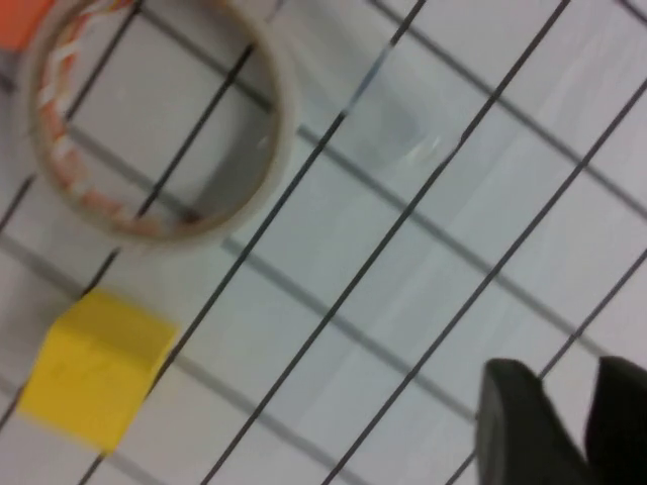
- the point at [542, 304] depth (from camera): 0.234 m
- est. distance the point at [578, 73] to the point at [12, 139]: 0.208 m
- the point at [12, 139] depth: 0.233 m
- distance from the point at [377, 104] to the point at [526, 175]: 0.060 m
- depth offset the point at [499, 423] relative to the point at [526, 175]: -0.137 m
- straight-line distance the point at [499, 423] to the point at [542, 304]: 0.158 m
